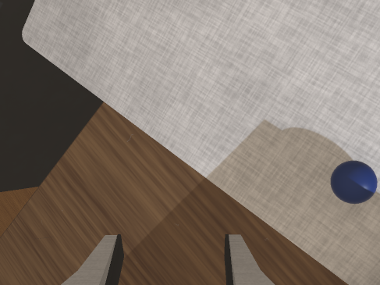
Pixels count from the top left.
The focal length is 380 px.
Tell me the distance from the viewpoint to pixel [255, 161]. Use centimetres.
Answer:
approximately 26.3 cm
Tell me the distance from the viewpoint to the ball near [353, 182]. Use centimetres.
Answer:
approximately 21.3 cm
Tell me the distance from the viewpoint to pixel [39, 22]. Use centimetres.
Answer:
approximately 34.4 cm
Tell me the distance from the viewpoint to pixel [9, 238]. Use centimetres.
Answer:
approximately 36.3 cm
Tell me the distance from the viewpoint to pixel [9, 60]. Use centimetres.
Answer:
approximately 66.0 cm
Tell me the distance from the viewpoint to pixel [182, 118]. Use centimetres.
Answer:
approximately 28.6 cm
